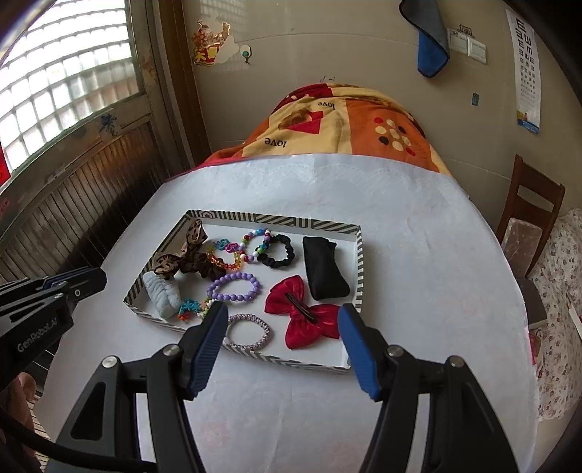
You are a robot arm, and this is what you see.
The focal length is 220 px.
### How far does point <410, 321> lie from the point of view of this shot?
0.256 m

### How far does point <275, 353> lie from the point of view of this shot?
0.249 m

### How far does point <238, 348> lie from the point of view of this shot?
0.226 m

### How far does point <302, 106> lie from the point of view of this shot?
0.562 m

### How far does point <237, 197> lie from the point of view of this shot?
0.451 m

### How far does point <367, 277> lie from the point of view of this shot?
0.314 m

